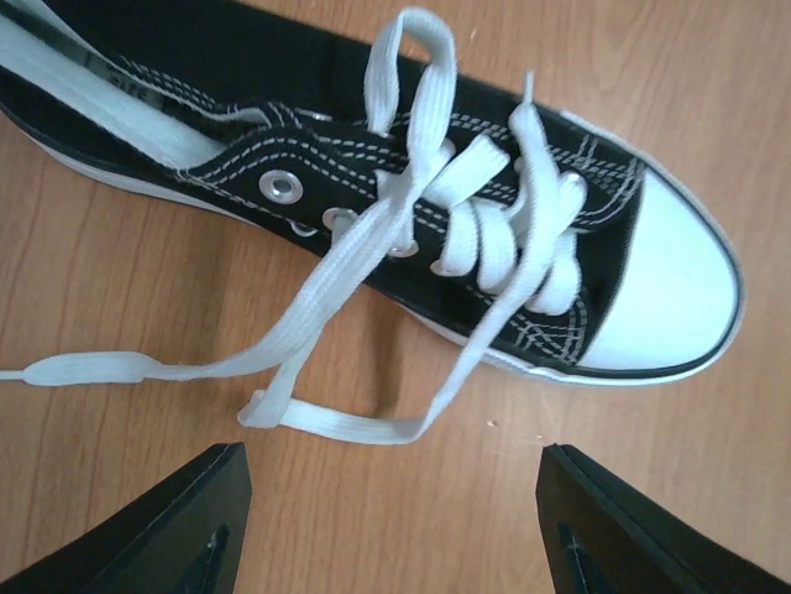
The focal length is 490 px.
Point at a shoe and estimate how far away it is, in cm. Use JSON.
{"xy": [539, 241], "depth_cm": 12.9}
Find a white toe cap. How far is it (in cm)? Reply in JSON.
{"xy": [671, 316], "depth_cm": 15.2}
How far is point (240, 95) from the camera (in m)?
0.136
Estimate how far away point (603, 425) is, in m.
0.196
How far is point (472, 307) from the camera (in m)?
0.150
